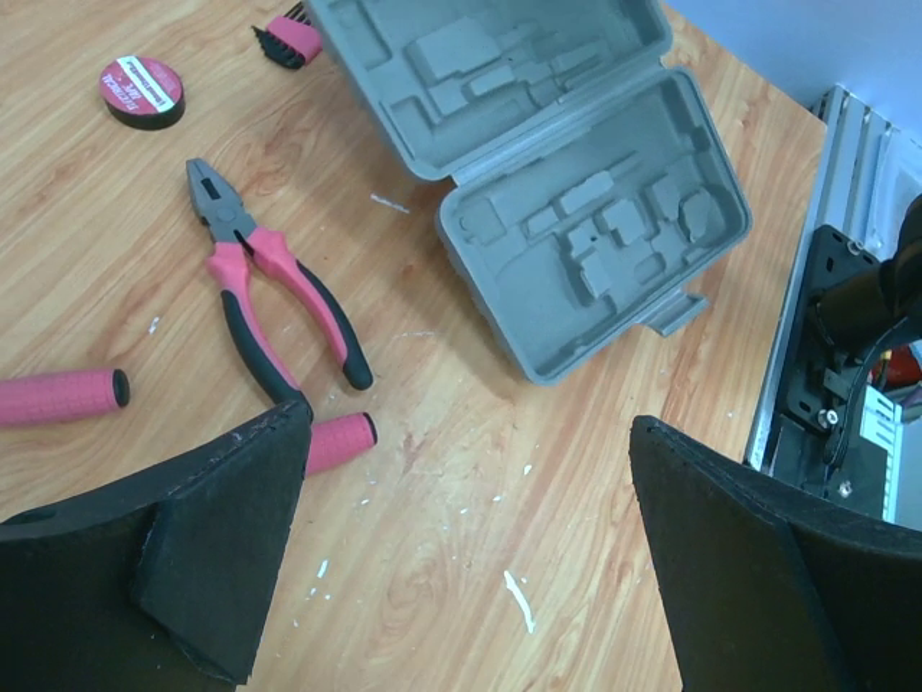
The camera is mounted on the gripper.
Is the straight-line separation between the case @ [597, 198] and the gripper's fingertips at most 10 cm? Yes or no? Answer: No.
Which 3D move takes the case @ [597, 198] to the pliers @ [238, 238], stated as camera left/right, up/down and forward/back distances? Answer: 20.4 cm left, 3.3 cm down and 4.0 cm back.
